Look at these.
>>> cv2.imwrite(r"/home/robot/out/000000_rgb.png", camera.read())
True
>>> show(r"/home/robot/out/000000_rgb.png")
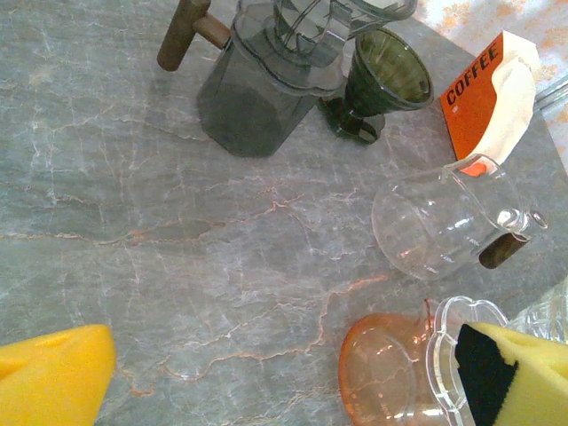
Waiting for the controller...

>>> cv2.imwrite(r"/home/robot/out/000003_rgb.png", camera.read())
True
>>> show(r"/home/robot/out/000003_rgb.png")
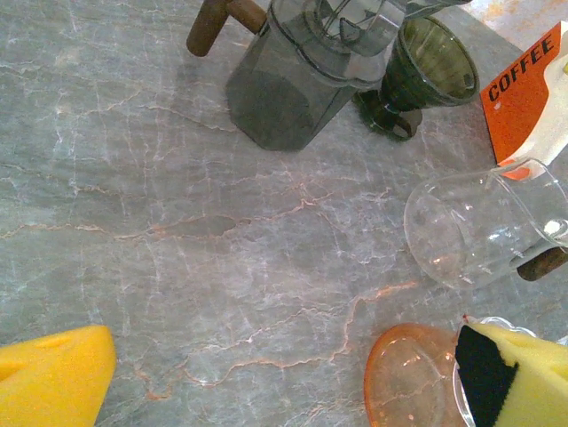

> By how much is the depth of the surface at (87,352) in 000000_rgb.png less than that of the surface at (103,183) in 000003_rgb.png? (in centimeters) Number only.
15
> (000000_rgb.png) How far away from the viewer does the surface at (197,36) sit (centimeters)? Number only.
36
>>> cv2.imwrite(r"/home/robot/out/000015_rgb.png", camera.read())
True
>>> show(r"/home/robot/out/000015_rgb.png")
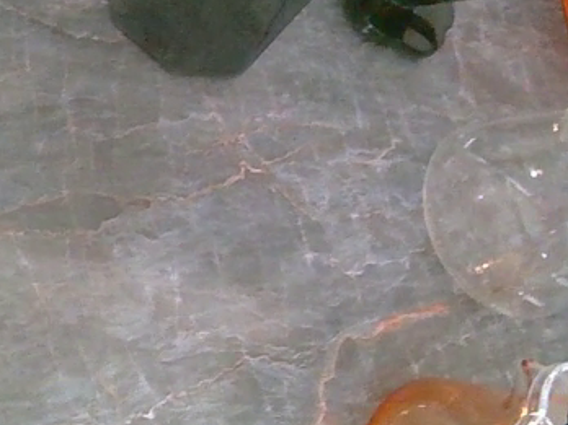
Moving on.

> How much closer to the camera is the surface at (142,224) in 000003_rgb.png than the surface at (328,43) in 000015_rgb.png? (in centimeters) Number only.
14
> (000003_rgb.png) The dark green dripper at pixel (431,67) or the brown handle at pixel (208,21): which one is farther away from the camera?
dark green dripper
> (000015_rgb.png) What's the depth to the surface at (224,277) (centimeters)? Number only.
29
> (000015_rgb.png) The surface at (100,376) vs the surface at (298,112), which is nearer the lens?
surface at (100,376)
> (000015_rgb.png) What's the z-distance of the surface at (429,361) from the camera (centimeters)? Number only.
34
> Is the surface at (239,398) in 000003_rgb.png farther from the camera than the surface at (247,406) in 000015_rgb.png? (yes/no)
no
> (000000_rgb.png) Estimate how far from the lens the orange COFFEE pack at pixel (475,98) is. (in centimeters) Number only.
48
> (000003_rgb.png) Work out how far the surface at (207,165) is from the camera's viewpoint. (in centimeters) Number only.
27
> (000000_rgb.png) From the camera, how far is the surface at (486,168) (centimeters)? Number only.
32
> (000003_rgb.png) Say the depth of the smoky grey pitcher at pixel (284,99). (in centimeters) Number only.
25
